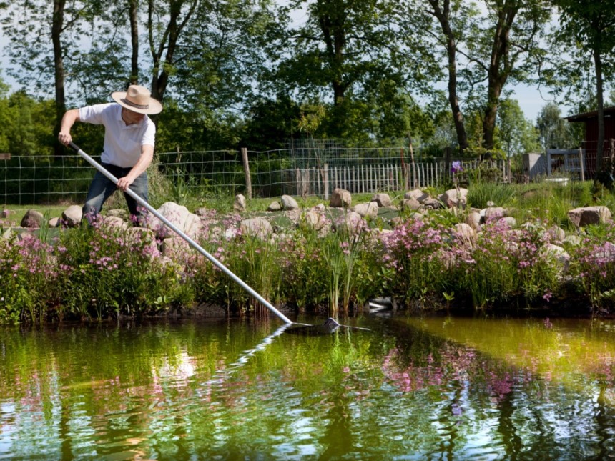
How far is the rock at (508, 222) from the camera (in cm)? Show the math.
Edge pixels: (498, 222), (516, 222)
Actual size ≈ 21.0 cm
Size in pixels = 516 - 498 = 18 px
Focal length ≈ 810 px
Depth = focal length · actual size / size in pixels = 810 · 21.0 / 18 = 945.0 cm
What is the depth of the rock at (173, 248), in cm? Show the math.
Edge pixels: (161, 249), (190, 249)
Actual size ≈ 28.7 cm
Size in pixels = 190 - 161 = 29 px
Depth = focal length · actual size / size in pixels = 810 · 28.7 / 29 = 801.6 cm
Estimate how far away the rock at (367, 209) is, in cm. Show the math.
Edge pixels: (352, 209), (378, 209)
Actual size ≈ 38.9 cm
Size in pixels = 378 - 352 = 26 px
Depth = focal length · actual size / size in pixels = 810 · 38.9 / 26 = 1211.9 cm
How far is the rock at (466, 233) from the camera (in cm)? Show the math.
Edge pixels: (455, 224), (474, 242)
Actual size ≈ 25.5 cm
Size in pixels = √((474 - 455)² + (242 - 224)²) = 26 px
Depth = focal length · actual size / size in pixels = 810 · 25.5 / 26 = 794.4 cm
